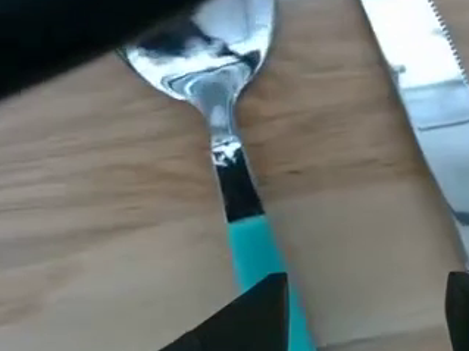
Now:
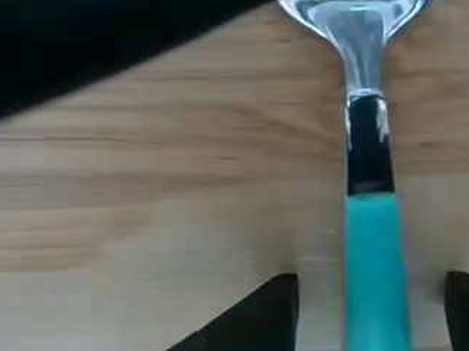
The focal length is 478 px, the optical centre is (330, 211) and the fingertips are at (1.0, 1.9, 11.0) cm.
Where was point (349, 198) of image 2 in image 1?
[230, 225]
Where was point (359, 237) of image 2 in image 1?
[242, 254]
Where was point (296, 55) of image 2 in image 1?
[171, 118]
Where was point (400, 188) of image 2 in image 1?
[271, 211]
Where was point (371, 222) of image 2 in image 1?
[249, 240]
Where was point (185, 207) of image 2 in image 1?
[106, 254]
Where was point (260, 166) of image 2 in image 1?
[161, 211]
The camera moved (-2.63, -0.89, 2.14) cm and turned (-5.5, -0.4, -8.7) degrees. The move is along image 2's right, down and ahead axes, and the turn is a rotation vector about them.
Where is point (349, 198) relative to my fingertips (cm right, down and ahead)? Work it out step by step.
Same point in image 1: (230, 225)
Lens distortion: small
Without the rotation = (230, 225) rotated by (5.5, 0.4, 8.7) degrees = (236, 164)
Shift in x = 236 − 349 = -113 px
Pixels from centre = 236 − 330 = -94 px
Depth = (focal length × move right − pixels from centre × move ahead) / shift = (478 × (-2.63) − (-94) × 2.14) / (-113) = (-1257.14 − (-201.16)) / (-113) = -1055.98 / (-113) = 9.3 cm
Right of the camera = (x − centre x) × depth / focal length = (349 − 330) × 9.3 / 478 = 0.4 cm
Down from the camera = (y − centre y) × depth / focal length = (198 − 211) × 9.3 / 478 = -0.3 cm
From the fingertips = (right, down, depth) − fingertips = (0.4, -0.3, 9.3) − (1.0, 1.9, 11.0) = (-0.6, -2.2, -1.7) cm
Between the fingers? no
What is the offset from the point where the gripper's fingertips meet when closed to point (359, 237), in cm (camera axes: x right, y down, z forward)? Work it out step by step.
Same point in image 1: (242, 254)
Lens distortion: small
Without the rotation = (242, 254) rotated by (5.5, 0.4, 8.7) degrees = (244, 195)
Shift in x = 244 − 359 = -115 px
Pixels from centre = 244 − 330 = -86 px
Depth = (focal length × move right − pixels from centre × move ahead) / shift = (478 × (-2.63) − (-86) × 2.14) / (-115) = (-1257.14 − (-184.04)) / (-115) = -1073.1 / (-115) = 9.3 cm
Right of the camera = (x − centre x) × depth / focal length = (359 − 330) × 9.3 / 478 = 0.6 cm
Down from the camera = (y − centre y) × depth / focal length = (237 − 211) × 9.3 / 478 = 0.5 cm
From the fingertips = (right, down, depth) − fingertips = (0.6, 0.5, 9.3) − (1.0, 1.9, 11.0) = (-0.4, -1.4, -1.7) cm
Between the fingers? no
